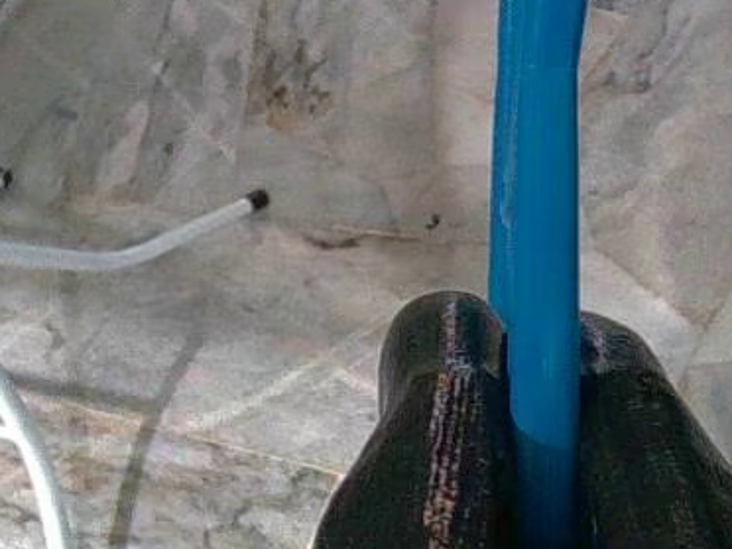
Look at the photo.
**Question:** Given the spot at pixel (x=315, y=18) and the spot at pixel (x=593, y=113), return the one farther from the camera. Reply in plain English.
**Answer:** As for the spot at pixel (x=315, y=18) and the spot at pixel (x=593, y=113), the farther away is the spot at pixel (x=315, y=18).

**Question:** Say which is nearer to the lens: the spot at pixel (x=280, y=134) or the spot at pixel (x=579, y=435). Reply in plain English.
**Answer:** Depth-wise, of the spot at pixel (x=280, y=134) and the spot at pixel (x=579, y=435), the nearer is the spot at pixel (x=579, y=435).

**Question:** How much distance separates the camera from the spot at pixel (x=668, y=85)? Reply in plain English.
**Answer:** As far as I can tell, the spot at pixel (x=668, y=85) is 96.0 centimeters from the camera.

